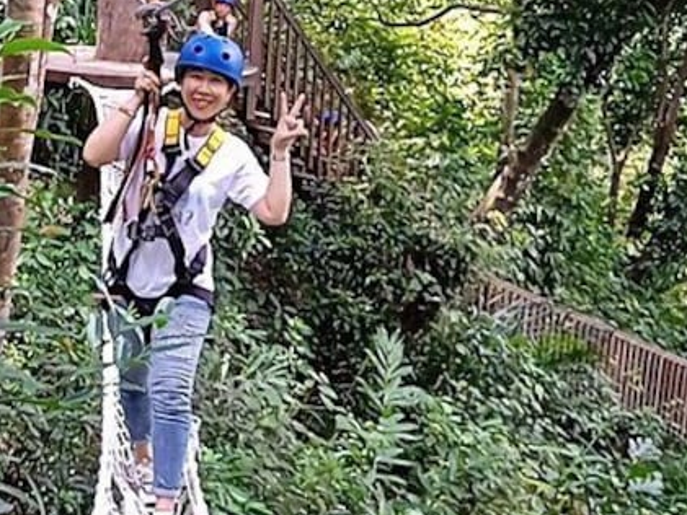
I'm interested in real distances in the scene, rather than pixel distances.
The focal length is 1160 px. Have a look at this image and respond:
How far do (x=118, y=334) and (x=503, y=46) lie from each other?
676 cm

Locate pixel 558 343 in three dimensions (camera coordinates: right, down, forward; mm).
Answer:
(1142, 453, 6402)

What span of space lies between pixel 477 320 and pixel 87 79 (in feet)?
8.12

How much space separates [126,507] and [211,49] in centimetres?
94

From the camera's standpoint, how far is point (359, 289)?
587 centimetres

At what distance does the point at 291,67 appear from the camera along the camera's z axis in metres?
5.44

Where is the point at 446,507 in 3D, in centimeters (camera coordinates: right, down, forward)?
(33, 82, 393)

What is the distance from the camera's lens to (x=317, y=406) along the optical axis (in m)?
4.85

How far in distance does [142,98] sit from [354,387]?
346cm

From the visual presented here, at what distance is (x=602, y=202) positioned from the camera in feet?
31.2

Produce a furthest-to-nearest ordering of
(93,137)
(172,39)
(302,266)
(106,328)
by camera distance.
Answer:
(302,266)
(172,39)
(93,137)
(106,328)

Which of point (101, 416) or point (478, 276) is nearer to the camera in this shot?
point (101, 416)

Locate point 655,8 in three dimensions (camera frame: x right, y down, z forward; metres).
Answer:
(1.88, -1.52, 7.20)

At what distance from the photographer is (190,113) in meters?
2.36

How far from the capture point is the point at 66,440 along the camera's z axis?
2733 mm

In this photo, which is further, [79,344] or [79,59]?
[79,59]

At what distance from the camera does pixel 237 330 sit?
14.4ft

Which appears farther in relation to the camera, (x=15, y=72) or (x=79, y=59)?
(x=79, y=59)

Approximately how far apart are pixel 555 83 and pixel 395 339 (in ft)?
9.89

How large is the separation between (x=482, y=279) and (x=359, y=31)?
3626 mm

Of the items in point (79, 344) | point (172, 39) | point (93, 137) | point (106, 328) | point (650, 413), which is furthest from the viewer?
point (650, 413)

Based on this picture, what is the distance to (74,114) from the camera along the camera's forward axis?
5.32m

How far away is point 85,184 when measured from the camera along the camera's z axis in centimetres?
477
